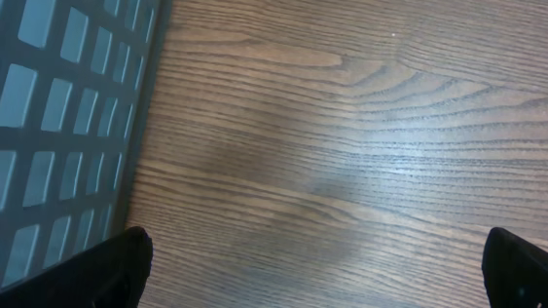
How far would the fingers have to move in a straight line to touch the grey lattice basket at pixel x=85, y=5?
16.9 centimeters
